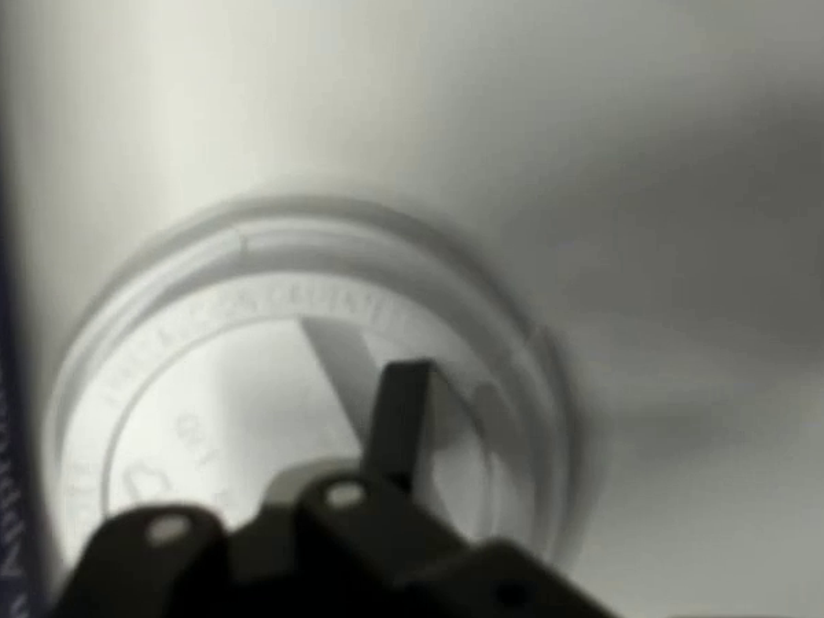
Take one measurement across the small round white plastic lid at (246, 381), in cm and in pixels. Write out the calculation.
Actual size: about 8.5 cm
Edges: (54, 387), (556, 373)
Size in pixels = sqrt((556 - 54)^2 + (387 - 373)^2) = 502 px
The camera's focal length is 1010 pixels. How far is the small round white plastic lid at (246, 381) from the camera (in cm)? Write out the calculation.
Depth = focal length * actual size / size in pixels = 1010 * 8.5 / 502 = 17.1 cm
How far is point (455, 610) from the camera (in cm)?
8.9
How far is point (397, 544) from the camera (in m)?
0.11
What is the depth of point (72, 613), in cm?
9.6
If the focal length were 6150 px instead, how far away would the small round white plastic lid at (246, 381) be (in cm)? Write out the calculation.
Depth = focal length * actual size / size in pixels = 6150 * 8.5 / 502 = 104.1 cm
